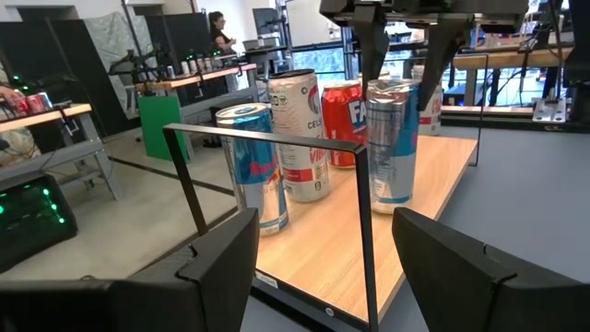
To reach the blue-and-silver can seen at (392, 93), which is stationary, would the red can seen at (343, 104) move closer to the camera or farther from the camera?
Answer:
Closer
Seen in this image, does the blue-and-silver can seen at (392, 93) lie right or left of the gripper?
Answer:
Right
Should the gripper translate right or left in the image frame to increase separation from the red can seen at (343, 104)?
Answer:
Left
